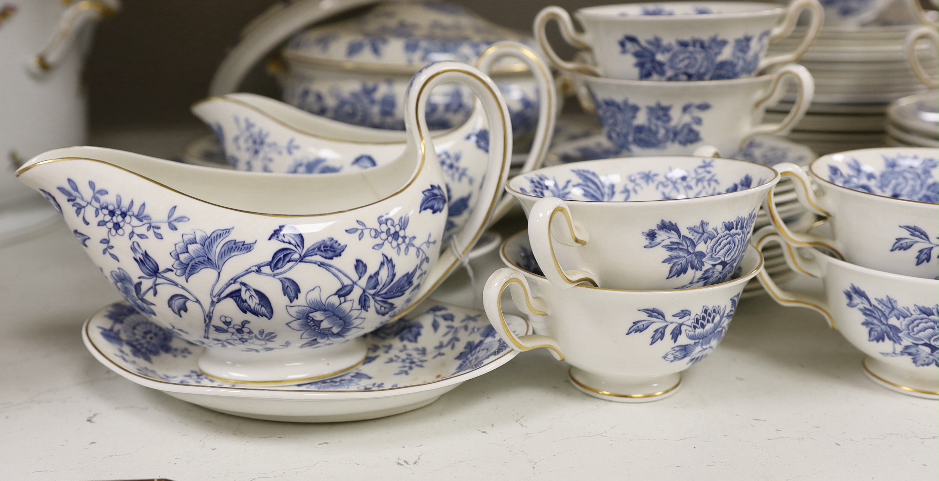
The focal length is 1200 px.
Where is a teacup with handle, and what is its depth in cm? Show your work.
Pixel: (616, 326)
Endpoints: (487, 309), (721, 338)
Size in the image = √((721 − 487)² + (338 − 309)²) = 236 px
Physical size ≈ 9.9 cm
Distance = focal length × physical size / size in the image = 1200 × 9.9 / 236 = 50.3 cm
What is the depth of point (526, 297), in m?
0.499
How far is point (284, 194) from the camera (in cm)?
56.6
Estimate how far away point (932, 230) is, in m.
0.505
